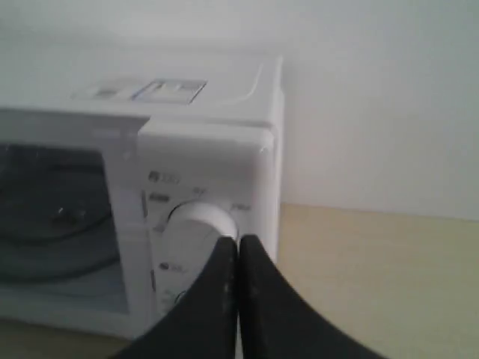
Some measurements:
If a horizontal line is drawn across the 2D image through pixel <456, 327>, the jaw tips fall above it.
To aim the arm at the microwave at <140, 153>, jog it 5.6 cm left and 0.2 cm up.
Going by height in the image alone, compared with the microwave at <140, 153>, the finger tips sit lower.
